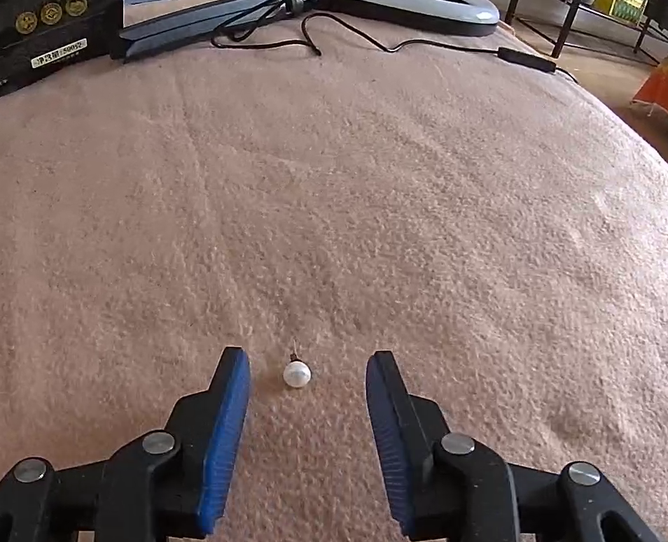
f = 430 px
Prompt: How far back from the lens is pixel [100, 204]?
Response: 17.6 centimeters, roughly.

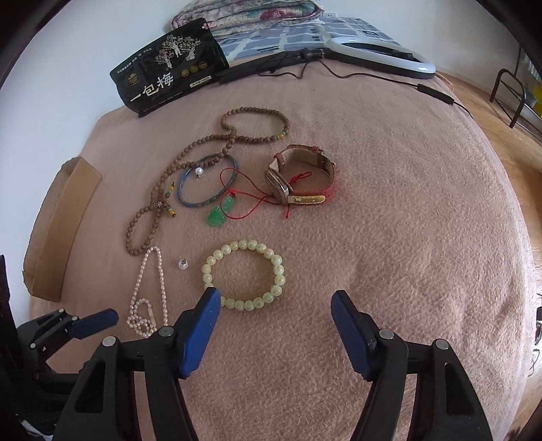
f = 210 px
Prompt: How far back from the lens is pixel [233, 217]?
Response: 17.3 centimeters, roughly.

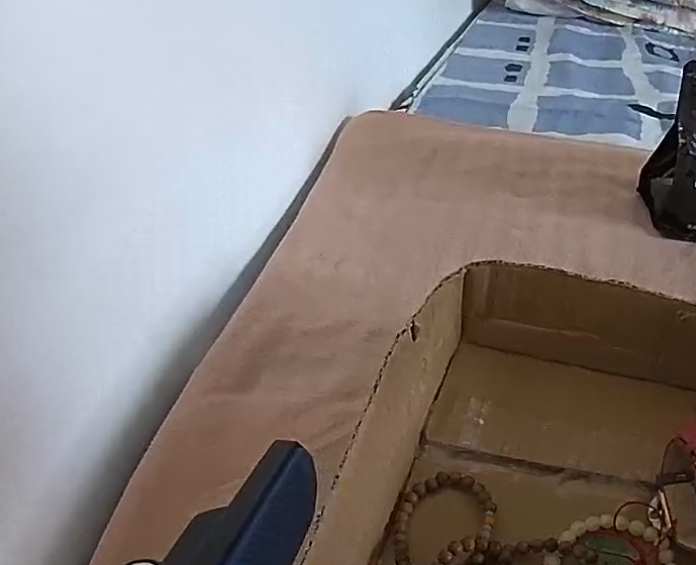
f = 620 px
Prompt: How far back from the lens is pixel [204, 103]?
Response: 38.9 centimeters, roughly.

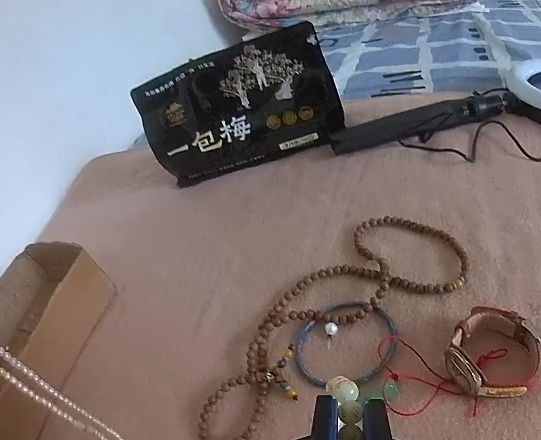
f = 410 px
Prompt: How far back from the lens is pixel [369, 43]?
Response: 83.3 centimeters, roughly.

